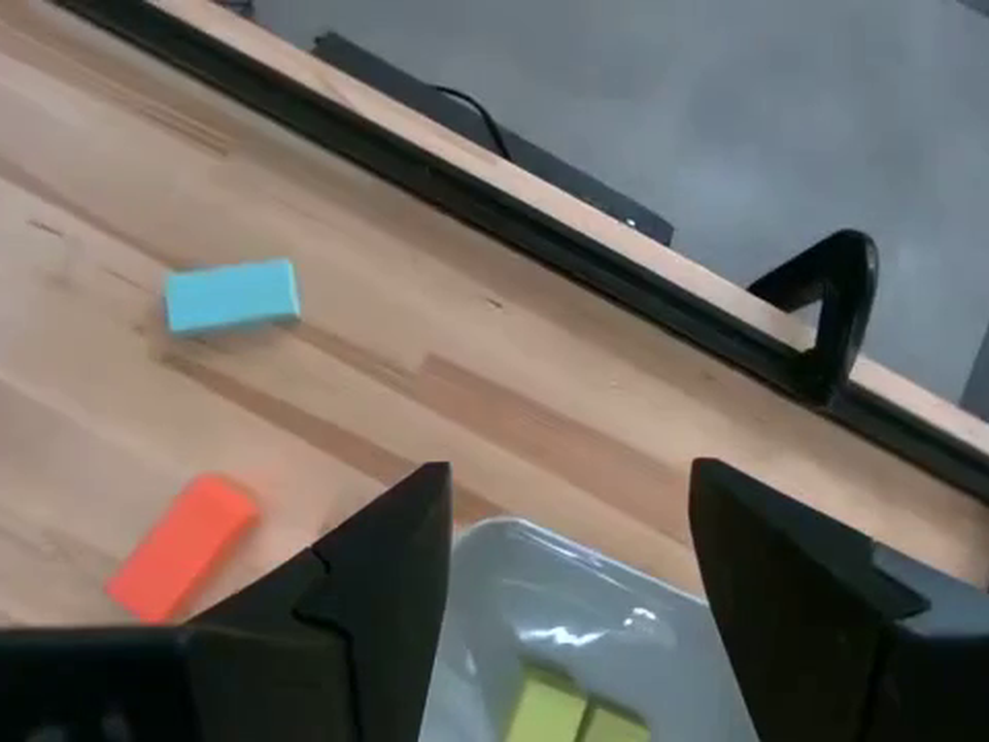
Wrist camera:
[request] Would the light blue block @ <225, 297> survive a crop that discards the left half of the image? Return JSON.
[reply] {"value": "no"}
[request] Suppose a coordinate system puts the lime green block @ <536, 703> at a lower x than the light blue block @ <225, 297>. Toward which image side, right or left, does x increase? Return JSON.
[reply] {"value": "left"}
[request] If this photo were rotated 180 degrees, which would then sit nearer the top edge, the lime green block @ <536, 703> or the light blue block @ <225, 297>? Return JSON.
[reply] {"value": "the lime green block"}
